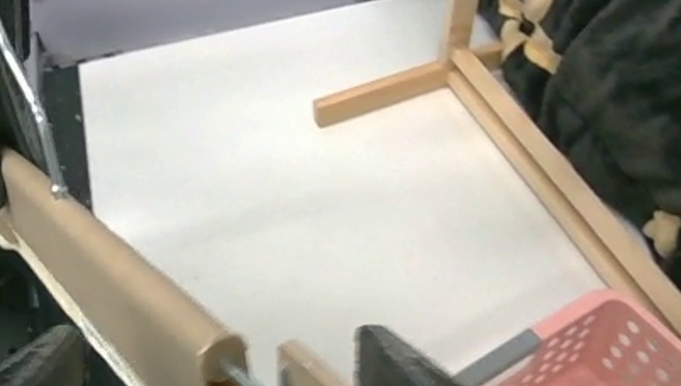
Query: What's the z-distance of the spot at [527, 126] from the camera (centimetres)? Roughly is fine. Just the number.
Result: 64
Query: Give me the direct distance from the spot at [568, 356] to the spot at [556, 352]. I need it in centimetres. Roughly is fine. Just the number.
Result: 2
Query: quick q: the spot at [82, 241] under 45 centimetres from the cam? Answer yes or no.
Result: yes
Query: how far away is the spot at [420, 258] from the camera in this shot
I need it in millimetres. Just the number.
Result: 599
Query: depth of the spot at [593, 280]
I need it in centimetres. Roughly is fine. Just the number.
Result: 59
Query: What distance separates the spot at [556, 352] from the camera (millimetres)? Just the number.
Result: 494
